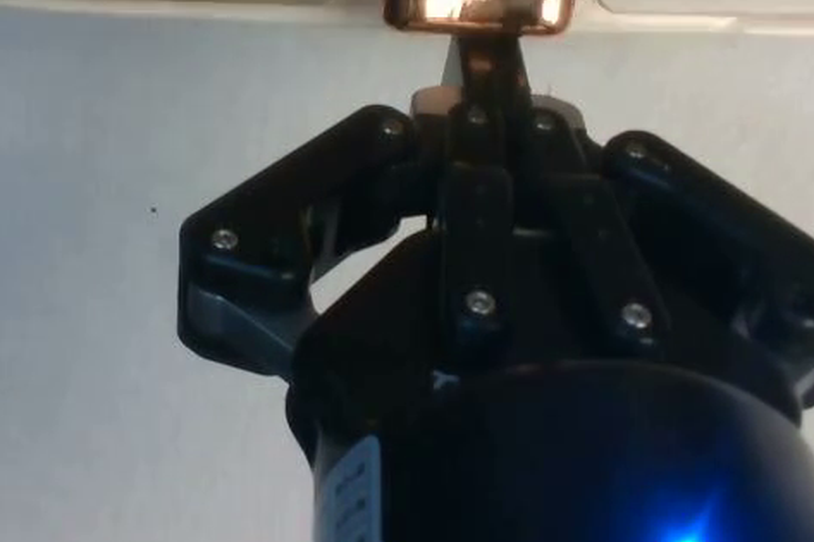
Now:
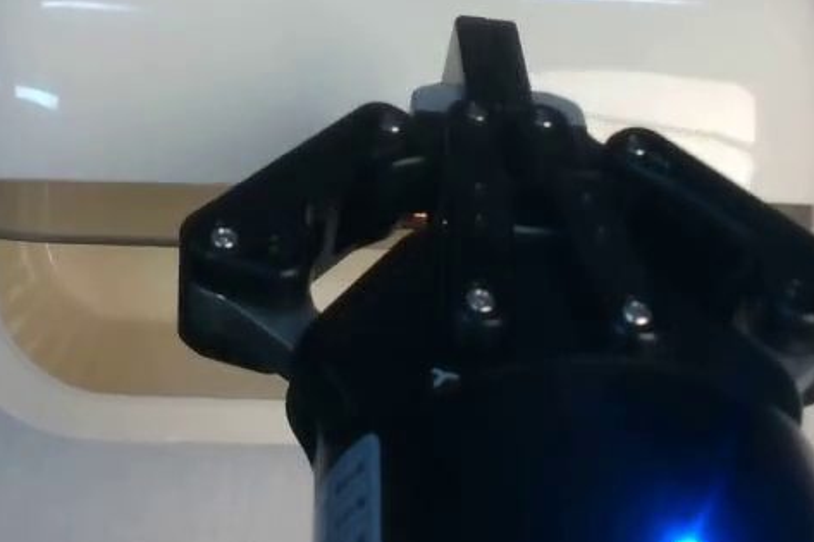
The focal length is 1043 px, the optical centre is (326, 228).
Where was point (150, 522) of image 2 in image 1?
[148, 146]
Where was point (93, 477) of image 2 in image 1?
[65, 84]
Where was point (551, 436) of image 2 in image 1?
on the gripper
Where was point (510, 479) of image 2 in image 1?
on the gripper
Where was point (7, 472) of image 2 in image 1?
out of view
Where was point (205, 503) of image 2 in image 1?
[222, 123]
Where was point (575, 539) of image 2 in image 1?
on the gripper
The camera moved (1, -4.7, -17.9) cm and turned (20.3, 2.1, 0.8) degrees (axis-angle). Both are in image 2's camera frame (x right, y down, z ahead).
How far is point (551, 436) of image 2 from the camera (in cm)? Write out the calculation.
Match in image 1: it moves with the camera, so can't triangulate
Depth ≈ 11.6 cm
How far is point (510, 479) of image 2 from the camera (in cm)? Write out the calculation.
Match in image 1: it moves with the camera, so can't triangulate
Depth ≈ 11.3 cm
